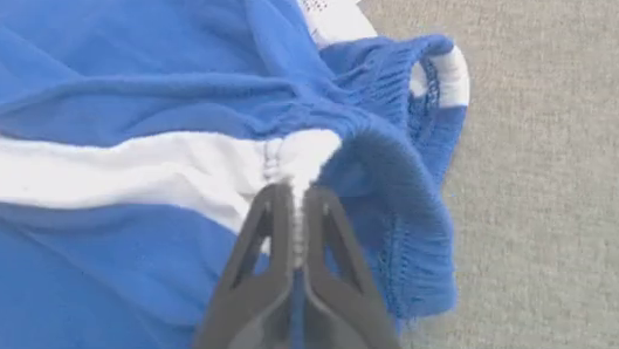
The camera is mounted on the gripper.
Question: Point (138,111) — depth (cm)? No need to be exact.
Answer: 15

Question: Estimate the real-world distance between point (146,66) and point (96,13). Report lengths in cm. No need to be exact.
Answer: 5

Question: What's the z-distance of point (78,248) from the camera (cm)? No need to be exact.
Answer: 14

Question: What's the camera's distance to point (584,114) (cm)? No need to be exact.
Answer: 22

